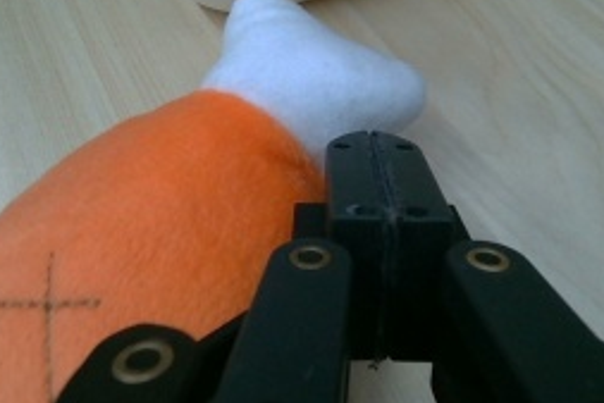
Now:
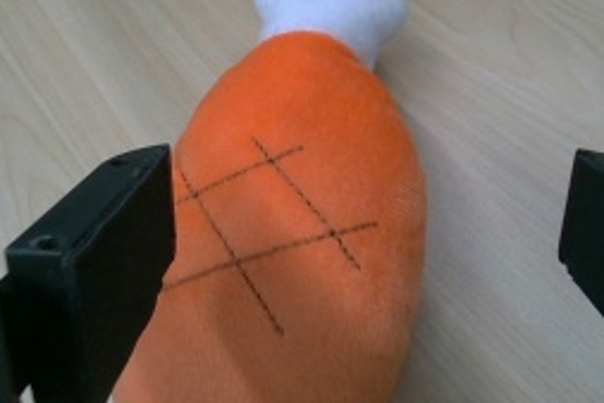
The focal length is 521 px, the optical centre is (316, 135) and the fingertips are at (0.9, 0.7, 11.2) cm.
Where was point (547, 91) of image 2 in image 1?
[518, 179]
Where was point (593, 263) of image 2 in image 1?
out of view
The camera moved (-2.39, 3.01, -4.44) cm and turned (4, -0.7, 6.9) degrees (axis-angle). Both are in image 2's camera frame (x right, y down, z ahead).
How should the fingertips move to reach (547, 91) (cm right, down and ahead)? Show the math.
Same point in image 1: (518, 179)
Lens distortion: small
Corrected for the turn = (518, 179) rotated by (-4, 0.7, -6.9) degrees = (533, 191)
Parallax in y = 191 - 91 = 100 px
Pixels from centre = 191 - 135 = 56 px
Depth = (focal length * move down - pixels from centre * move ahead) / parallax = (521 * 3.01 - 56 * (-4.44)) / 100 = (1568.21 - (-248.64)) / 100 = 1816.85 / 100 = 18.2 cm
Right of the camera = (x - centre x) * depth / focal length = (547 - 316) * 18.2 / 521 = 8.1 cm
Down from the camera = (y - centre y) * depth / focal length = (91 - 135) * 18.2 / 521 = -1.5 cm
Offset = (right, down, depth) - fingertips = (8.1, -1.5, 18.2) - (0.9, 0.7, 11.2) = (7.2, -2.2, 7.0) cm
Between the fingers? no
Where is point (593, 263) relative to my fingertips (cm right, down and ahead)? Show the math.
Same point in image 1: out of view, so can't triangulate
Depth ~ 8.7 cm
Right of the camera = (x - centre x) * depth / focal length = (593 - 316) * 8.7 / 521 = 4.6 cm
Down from the camera = (y - centre y) * depth / focal length = (263 - 135) * 8.7 / 521 = 2.1 cm
Offset = (right, down, depth) - fingertips = (4.6, 2.1, 8.7) - (0.9, 0.7, 11.2) = (3.7, 1.4, -2.5) cm
Between the fingers? maybe
